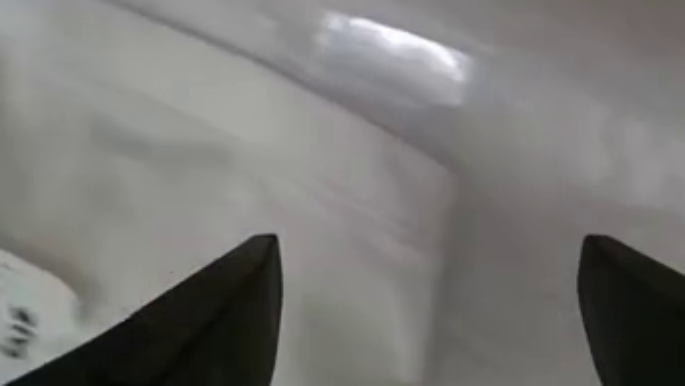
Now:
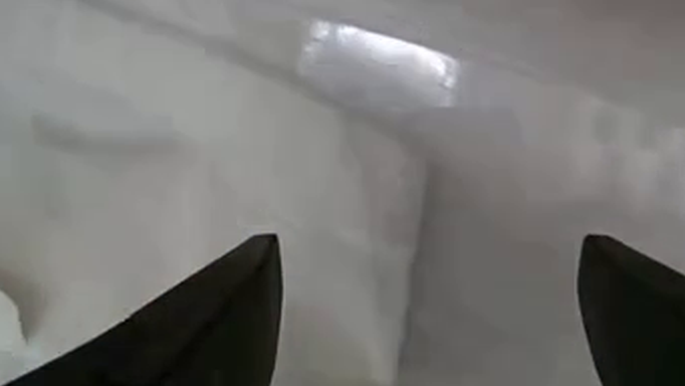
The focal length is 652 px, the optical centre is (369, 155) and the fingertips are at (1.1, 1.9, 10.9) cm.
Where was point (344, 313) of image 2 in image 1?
[369, 310]
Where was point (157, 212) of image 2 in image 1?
[200, 211]
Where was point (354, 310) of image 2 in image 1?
[379, 308]
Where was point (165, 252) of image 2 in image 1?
[206, 249]
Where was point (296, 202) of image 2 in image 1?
[325, 204]
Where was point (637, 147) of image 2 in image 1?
[642, 153]
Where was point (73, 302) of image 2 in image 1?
[122, 292]
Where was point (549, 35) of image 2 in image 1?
[561, 44]
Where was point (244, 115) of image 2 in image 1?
[279, 121]
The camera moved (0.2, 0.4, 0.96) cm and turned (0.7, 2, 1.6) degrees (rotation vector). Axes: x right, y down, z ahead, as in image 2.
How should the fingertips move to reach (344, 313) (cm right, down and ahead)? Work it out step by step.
In image 1: (369, 310)
Lens distortion: small
Without the rotation = (369, 310) rotated by (-0.7, -2, -1.6) degrees = (351, 319)
Shift in x = 351 - 344 = 7 px, too small to triangulate
Estimated depth: about 14.8 cm
Right of the camera = (x - centre x) * depth / focal length = (344 - 369) * 14.8 / 652 = -0.6 cm
Down from the camera = (y - centre y) * depth / focal length = (313 - 155) * 14.8 / 652 = 3.6 cm
Offset = (right, down, depth) - fingertips = (-0.6, 3.6, 14.8) - (1.1, 1.9, 10.9) = (-1.7, 1.7, 3.9) cm
Between the fingers? no
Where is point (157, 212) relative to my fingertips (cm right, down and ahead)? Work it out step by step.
In image 1: (200, 211)
Lens distortion: small
Without the rotation = (200, 211) rotated by (-0.7, -2, -1.6) degrees = (177, 225)
Shift in x = 177 - 157 = 20 px
Pixels from centre = 177 - 369 = -192 px
Depth = (focal length * move right - pixels from centre * move ahead) / shift = (652 * 0.2 - (-192) * 0.96) / 20 = (130.4 - (-184.32)) / 20 = 314.72 / 20 = 15.7 cm
Right of the camera = (x - centre x) * depth / focal length = (157 - 369) * 15.7 / 652 = -5.1 cm
Down from the camera = (y - centre y) * depth / focal length = (212 - 155) * 15.7 / 652 = 1.4 cm
Offset = (right, down, depth) - fingertips = (-5.1, 1.4, 15.7) - (1.1, 1.9, 10.9) = (-6.2, -0.5, 4.8) cm
Between the fingers? no
